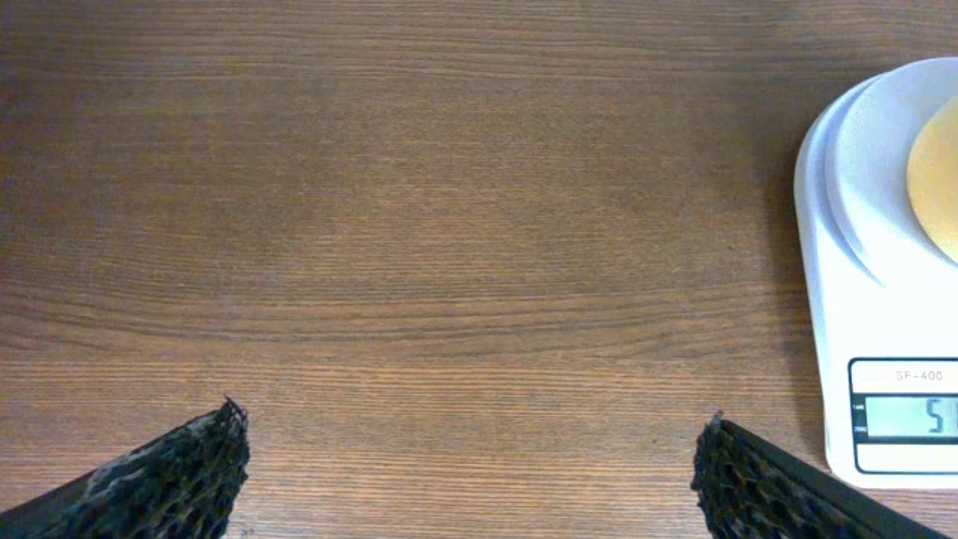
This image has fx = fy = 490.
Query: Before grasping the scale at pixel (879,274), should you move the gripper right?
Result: Yes.
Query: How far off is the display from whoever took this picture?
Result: 23.5 cm.
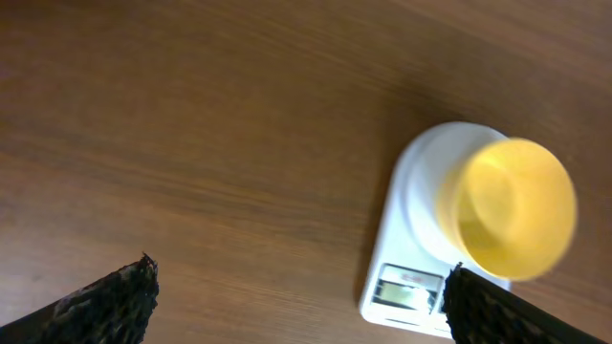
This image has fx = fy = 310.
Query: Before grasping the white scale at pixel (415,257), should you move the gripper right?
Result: Yes.
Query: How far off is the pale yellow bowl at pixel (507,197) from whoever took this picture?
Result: 30.9 cm.
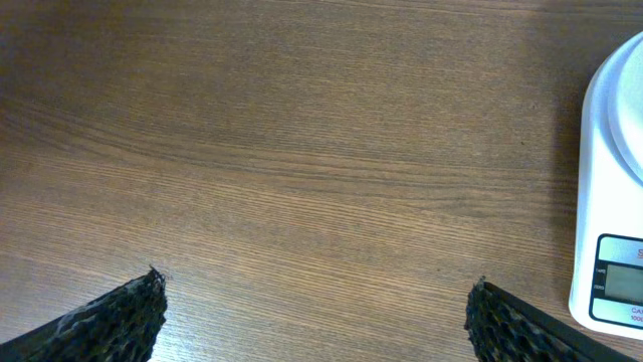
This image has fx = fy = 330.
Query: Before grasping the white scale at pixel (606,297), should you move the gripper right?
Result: Yes.
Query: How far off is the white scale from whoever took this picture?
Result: 20.5 cm.
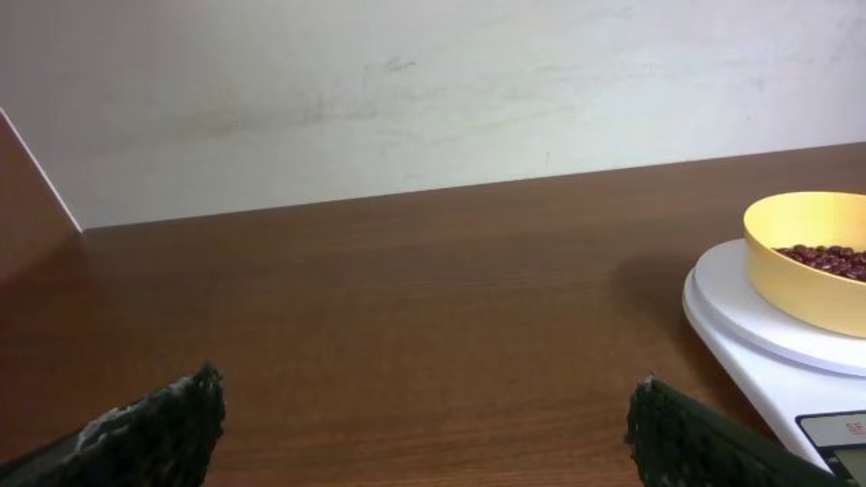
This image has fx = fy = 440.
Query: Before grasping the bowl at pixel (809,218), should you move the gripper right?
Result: Yes.
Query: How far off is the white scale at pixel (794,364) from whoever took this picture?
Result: 26.4 cm.
